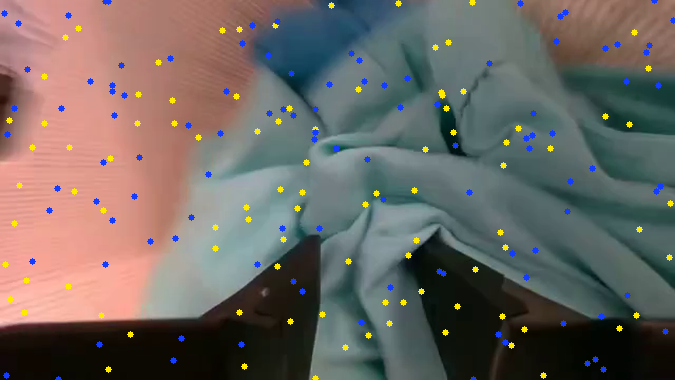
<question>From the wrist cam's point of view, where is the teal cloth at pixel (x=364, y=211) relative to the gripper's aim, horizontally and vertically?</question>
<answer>Move 0.1 in to the left and 0.4 in up to align with the teal cloth at pixel (x=364, y=211).</answer>
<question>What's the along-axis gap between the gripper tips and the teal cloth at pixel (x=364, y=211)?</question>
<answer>The teal cloth at pixel (x=364, y=211): 0.3 in.</answer>
